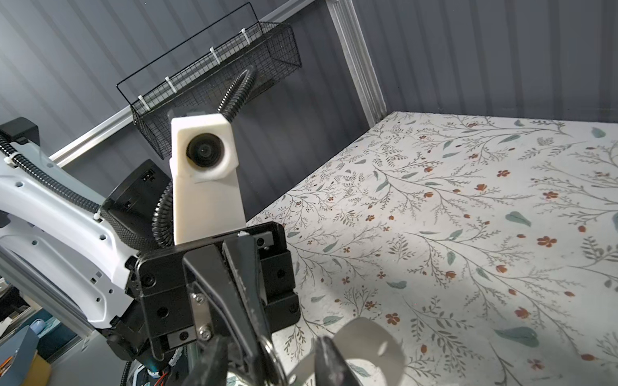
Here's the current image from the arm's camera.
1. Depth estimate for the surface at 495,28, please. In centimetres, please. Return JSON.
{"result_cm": 53.9}
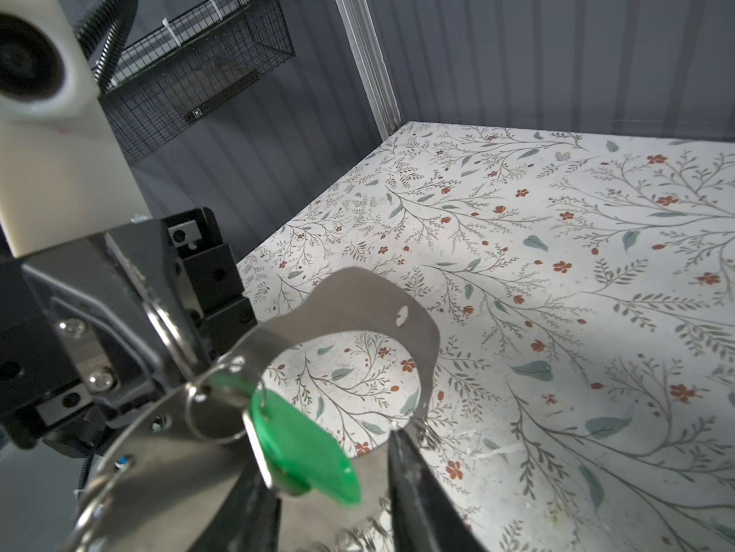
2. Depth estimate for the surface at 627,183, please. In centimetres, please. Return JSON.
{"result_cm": 41.2}
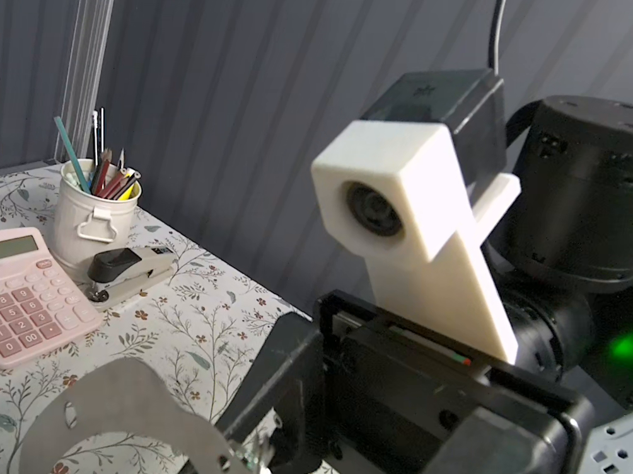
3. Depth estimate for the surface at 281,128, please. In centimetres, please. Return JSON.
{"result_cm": 65.9}
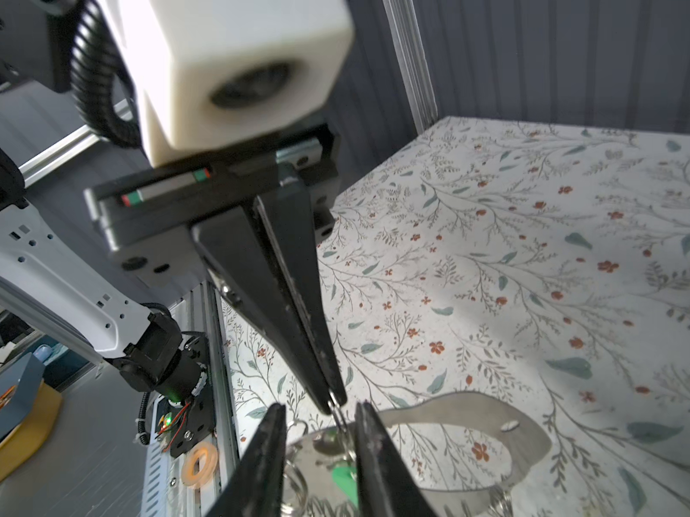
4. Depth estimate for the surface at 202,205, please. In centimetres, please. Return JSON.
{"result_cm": 9.7}
